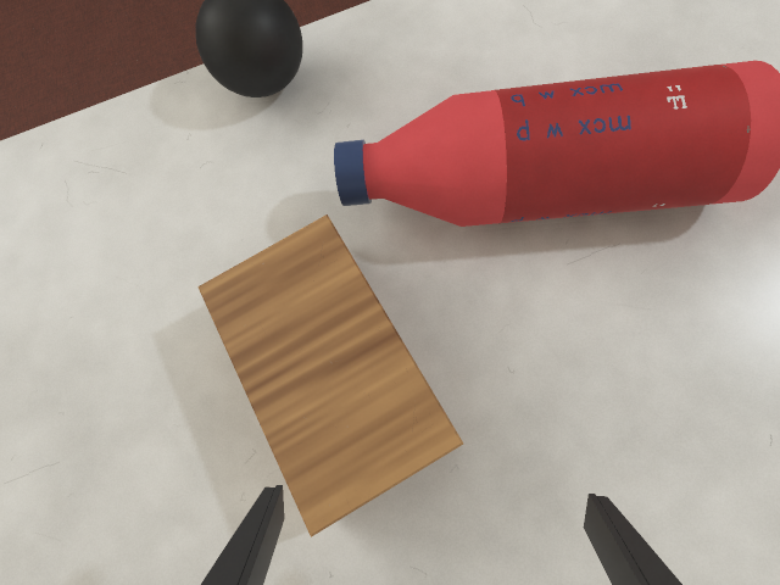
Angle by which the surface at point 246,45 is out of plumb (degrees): 39
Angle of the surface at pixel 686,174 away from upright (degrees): 29
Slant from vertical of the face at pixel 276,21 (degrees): 39
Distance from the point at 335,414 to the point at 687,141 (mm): 175
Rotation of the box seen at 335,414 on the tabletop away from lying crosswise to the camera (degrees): 60
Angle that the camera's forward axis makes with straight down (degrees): 19
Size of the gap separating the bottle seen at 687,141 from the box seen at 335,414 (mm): 11
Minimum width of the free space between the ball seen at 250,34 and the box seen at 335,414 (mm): 96
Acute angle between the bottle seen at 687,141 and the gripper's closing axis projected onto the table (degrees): 4
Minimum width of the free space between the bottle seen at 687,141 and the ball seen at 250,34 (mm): 62
